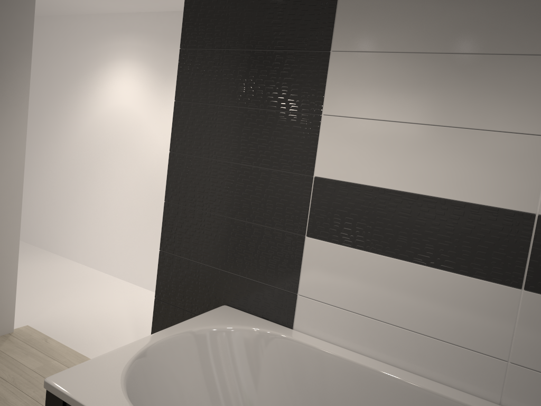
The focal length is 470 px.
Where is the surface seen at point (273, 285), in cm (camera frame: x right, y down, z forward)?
(2, 47, 226)

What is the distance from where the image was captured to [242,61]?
2.32 meters

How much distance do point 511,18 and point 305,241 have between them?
121 centimetres

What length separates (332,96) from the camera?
81.6 inches

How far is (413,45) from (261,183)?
919 millimetres

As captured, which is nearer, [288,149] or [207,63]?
[288,149]

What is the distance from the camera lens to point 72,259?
4.95 m

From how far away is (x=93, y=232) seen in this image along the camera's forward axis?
4.75 m

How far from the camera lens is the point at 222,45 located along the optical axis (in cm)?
237

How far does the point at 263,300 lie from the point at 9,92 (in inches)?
82.2

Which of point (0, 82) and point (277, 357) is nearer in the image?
point (277, 357)

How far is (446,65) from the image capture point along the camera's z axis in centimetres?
182

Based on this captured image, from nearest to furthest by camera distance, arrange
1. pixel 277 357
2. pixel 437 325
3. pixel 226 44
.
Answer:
pixel 437 325 < pixel 277 357 < pixel 226 44

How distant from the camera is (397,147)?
76.1 inches

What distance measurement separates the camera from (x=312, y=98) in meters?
2.12

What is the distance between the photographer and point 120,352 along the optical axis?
1788 mm

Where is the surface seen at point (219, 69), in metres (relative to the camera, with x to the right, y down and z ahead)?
(-0.26, -0.60, 2.39)

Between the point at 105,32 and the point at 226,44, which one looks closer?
the point at 226,44

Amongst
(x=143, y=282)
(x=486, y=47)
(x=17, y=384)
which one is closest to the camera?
(x=486, y=47)

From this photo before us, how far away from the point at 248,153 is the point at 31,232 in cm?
402

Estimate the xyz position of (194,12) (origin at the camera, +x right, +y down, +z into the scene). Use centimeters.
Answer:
(-40, -92, 246)

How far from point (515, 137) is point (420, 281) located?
660 mm

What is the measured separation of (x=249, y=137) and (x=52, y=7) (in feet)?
11.2
